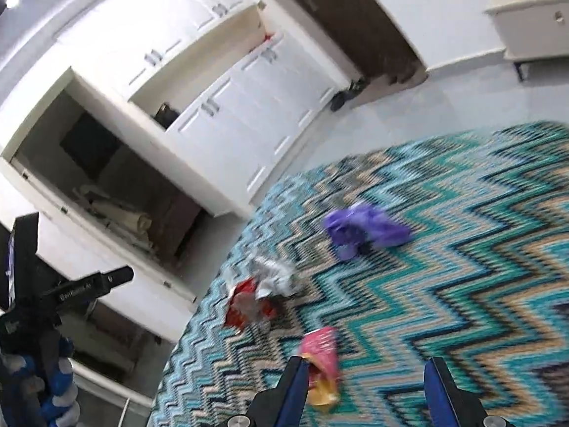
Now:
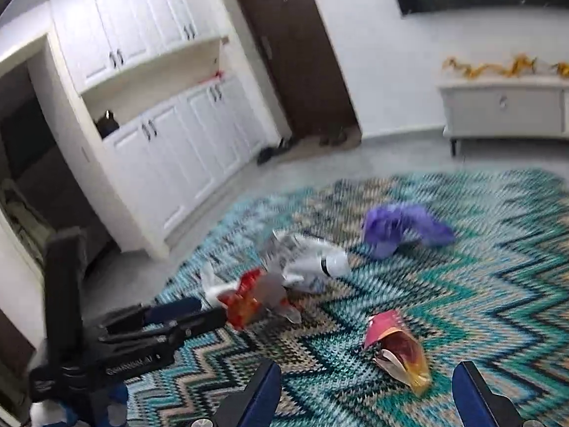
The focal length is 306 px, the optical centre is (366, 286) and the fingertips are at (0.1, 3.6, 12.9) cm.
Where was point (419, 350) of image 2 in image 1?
[329, 374]
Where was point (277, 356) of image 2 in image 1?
[263, 353]
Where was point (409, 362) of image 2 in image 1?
[323, 384]
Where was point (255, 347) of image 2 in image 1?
[254, 342]
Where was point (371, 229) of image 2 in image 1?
[333, 235]
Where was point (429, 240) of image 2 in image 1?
[383, 242]
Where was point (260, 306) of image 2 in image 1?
[245, 315]
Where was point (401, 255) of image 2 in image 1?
[363, 256]
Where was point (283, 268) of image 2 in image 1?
[259, 283]
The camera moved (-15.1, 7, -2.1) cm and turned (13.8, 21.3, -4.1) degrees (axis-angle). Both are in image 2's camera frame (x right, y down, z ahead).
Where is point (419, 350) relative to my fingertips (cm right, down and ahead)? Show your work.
Match in image 1: (329, 374)
Lens distortion: small
Corrected for the turn = (329, 374) rotated by (-13.8, -21.3, 4.1) degrees = (177, 474)
Shift in x = 177 - 419 = -242 px
Pixels from centre = 177 - 366 = -189 px
Depth = (focal length × move right - pixels from centre × move ahead) / shift = (306 × (-15.1) - (-189) × (-2.1)) / (-242) = (-4620.6 - 396.9) / (-242) = -5017.5 / (-242) = 20.7 cm
Right of the camera ≈ 3.7 cm
Down from the camera ≈ 4.5 cm
From the fingertips = (right, down, depth) - fingertips = (3.7, 4.5, 20.7) - (0.1, 3.6, 12.9) = (3.6, 0.9, 7.8) cm
Would closing now pinch that exact spot? no
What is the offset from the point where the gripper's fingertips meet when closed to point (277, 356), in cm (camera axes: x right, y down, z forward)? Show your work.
Match in image 1: (263, 353)
Lens distortion: small
Corrected for the turn = (263, 353) rotated by (-13.8, -21.3, 4.1) degrees = (79, 451)
Shift in x = 79 - 277 = -198 px
Pixels from centre = 79 - 366 = -287 px
Depth = (focal length × move right - pixels from centre × move ahead) / shift = (306 × (-15.1) - (-287) × (-2.1)) / (-198) = (-4620.6 - 602.7) / (-198) = -5223.3 / (-198) = 26.4 cm
Right of the camera ≈ -8.0 cm
Down from the camera ≈ 6.3 cm
From the fingertips = (right, down, depth) - fingertips = (-8.0, 6.3, 26.4) - (0.1, 3.6, 12.9) = (-8.1, 2.7, 13.5) cm
Would closing now pinch that exact spot? no
